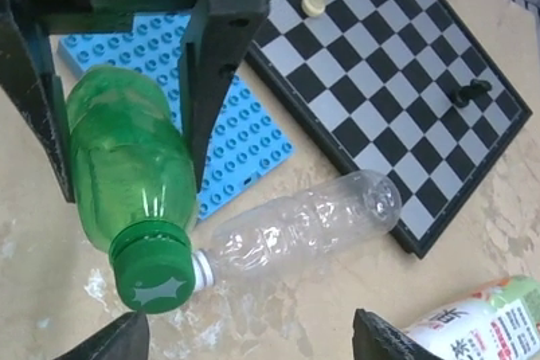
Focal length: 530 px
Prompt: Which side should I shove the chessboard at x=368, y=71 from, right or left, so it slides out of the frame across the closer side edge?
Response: left

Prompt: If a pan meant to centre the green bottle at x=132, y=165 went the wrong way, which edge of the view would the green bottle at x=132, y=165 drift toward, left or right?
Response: left

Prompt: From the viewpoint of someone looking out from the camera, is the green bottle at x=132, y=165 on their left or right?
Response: left

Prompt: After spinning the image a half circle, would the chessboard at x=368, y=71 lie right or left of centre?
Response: left

